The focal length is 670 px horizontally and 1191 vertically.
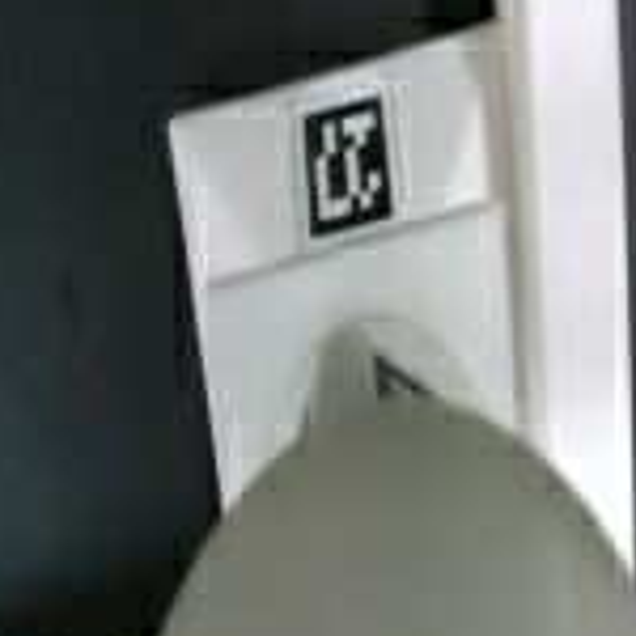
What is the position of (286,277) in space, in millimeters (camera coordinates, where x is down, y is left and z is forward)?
(-4, 6, 126)

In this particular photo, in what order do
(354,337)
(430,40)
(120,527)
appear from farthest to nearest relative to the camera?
(120,527) → (430,40) → (354,337)

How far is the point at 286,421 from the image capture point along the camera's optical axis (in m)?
0.123

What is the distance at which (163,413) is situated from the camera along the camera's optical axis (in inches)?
7.72

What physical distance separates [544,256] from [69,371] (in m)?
0.130

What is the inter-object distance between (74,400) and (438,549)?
153mm

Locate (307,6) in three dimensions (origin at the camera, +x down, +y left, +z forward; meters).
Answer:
(-0.046, 0.003, 0.180)

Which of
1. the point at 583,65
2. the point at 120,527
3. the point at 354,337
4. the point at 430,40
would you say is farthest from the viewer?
the point at 120,527

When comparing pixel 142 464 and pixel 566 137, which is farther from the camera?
pixel 142 464

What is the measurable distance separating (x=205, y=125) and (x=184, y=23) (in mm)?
18

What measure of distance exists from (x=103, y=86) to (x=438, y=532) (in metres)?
0.144

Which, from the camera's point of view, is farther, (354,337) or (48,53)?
(48,53)

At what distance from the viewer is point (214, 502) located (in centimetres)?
19.9

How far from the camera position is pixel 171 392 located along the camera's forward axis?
0.195m

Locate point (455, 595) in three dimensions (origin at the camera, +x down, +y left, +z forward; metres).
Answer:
(0.016, -0.014, 0.065)

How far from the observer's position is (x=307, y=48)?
0.594ft

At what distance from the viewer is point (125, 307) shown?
19.2 centimetres

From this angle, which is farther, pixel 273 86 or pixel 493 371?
pixel 273 86

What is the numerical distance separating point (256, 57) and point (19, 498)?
0.098m

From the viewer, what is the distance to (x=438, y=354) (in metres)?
0.123

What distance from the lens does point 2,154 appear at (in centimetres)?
18.8

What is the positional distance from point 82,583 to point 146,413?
0.036 m

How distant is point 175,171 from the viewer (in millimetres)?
178
